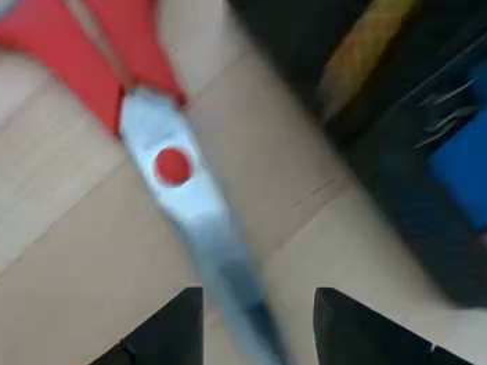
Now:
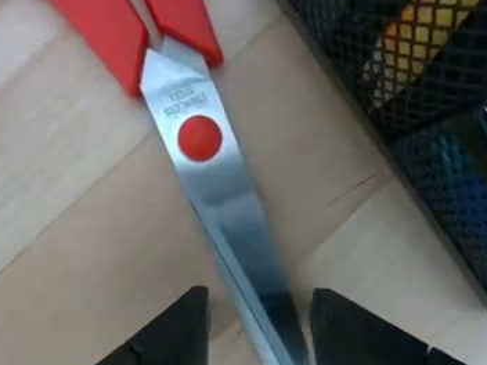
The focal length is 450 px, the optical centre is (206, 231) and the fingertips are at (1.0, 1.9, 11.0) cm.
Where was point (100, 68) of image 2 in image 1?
[83, 111]
